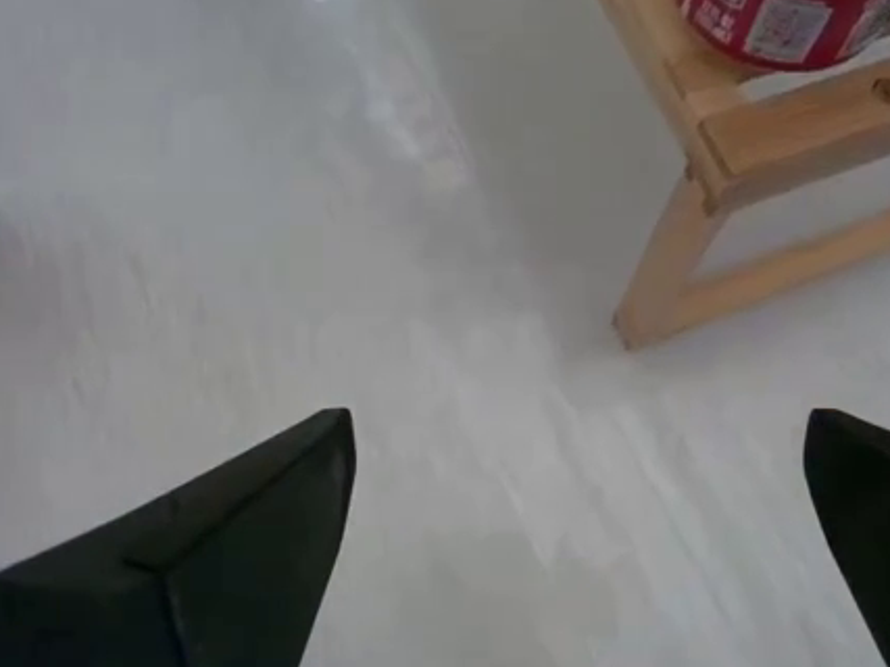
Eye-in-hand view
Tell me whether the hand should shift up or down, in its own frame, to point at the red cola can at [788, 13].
Up
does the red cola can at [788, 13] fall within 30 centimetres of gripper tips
Yes
